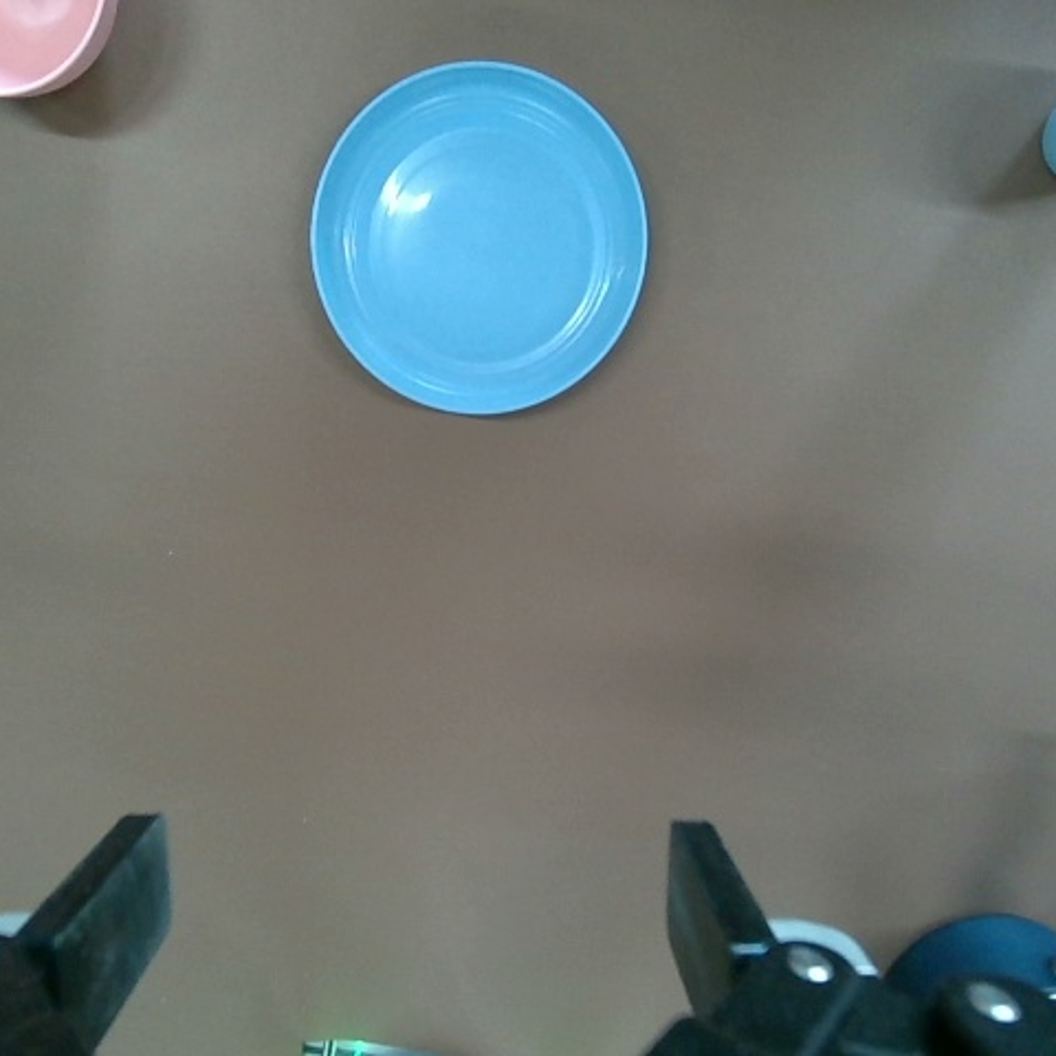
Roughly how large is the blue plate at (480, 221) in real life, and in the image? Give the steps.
Real size ≈ 20.2 cm
Edge pixels: (479, 62), (479, 412)
Apparent size = 412 - 62 = 350 px
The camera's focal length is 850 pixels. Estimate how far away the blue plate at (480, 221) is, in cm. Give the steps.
Distance = focal length * real size / apparent size = 850 * 20.2 / 350 = 49.1 cm
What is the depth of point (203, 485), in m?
0.567
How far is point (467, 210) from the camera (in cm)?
51.7
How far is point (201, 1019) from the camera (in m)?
0.674
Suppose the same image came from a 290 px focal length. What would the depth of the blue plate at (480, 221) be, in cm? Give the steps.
Distance = focal length * real size / apparent size = 290 * 20.2 / 350 = 16.7 cm
